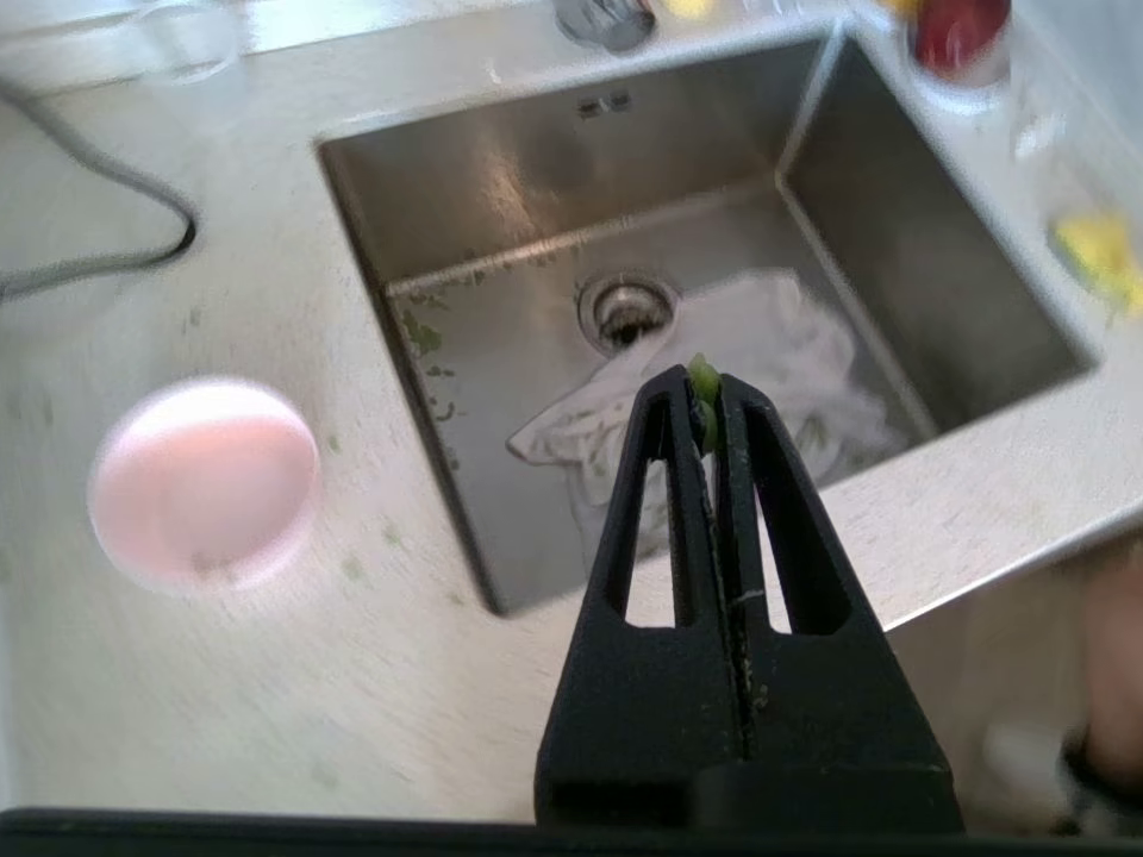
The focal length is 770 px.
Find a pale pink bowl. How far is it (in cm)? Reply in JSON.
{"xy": [207, 468], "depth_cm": 48.9}
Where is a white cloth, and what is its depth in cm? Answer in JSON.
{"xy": [774, 341], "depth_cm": 83.8}
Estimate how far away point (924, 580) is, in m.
0.505
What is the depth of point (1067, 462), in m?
0.554
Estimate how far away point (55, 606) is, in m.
0.441
